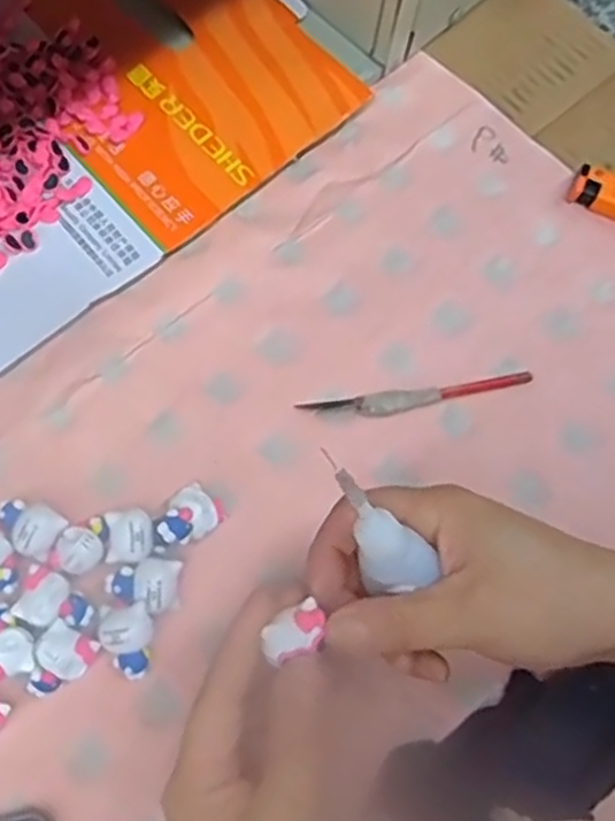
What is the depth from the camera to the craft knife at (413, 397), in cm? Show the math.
Opposite edges: (296, 409), (532, 374)
Physical size parallel to the image plane ~ 12.5 cm
Apparent size = sqrt((532 - 296)**2 + (409 - 374)**2) = 239 px
Focal length ~ 810 px
Depth = focal length * physical size / apparent size = 810 * 12.5 / 239 = 42.4 cm
